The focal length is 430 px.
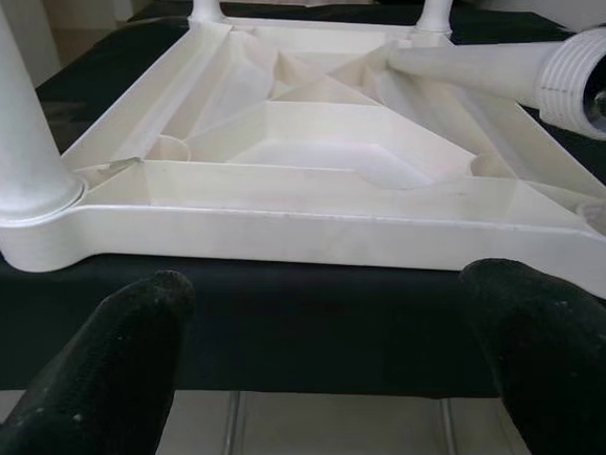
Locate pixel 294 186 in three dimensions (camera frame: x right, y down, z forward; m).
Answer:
(-0.006, -0.026, 0.269)

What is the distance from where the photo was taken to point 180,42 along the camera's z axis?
0.486 meters

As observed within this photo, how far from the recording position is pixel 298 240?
0.240 m

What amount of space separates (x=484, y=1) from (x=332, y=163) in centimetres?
106.7

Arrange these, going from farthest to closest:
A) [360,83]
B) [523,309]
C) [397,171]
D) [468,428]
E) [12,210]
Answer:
1. [468,428]
2. [360,83]
3. [397,171]
4. [12,210]
5. [523,309]

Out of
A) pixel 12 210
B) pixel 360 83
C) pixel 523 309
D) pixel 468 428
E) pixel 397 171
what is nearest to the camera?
pixel 523 309

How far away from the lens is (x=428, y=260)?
0.242 meters

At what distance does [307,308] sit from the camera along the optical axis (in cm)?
25.3

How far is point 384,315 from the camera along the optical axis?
10.01 inches

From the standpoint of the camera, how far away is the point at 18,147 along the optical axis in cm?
20.3

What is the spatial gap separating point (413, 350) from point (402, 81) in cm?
32.8

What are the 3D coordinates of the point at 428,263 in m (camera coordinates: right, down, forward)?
(0.071, 0.021, 0.243)

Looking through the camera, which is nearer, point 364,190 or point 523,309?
point 523,309

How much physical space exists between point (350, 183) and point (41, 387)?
0.224 metres

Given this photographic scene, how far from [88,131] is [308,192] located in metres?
0.156

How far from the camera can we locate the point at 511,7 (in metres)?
1.023

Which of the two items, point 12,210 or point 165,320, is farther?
point 12,210

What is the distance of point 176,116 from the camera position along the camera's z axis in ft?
1.081

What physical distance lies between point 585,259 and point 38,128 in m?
0.289

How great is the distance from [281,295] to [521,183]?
158mm

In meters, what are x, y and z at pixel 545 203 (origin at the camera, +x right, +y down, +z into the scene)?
(0.139, -0.014, 0.245)

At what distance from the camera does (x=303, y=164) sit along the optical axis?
1.145 ft

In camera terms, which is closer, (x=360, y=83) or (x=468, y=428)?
(x=360, y=83)
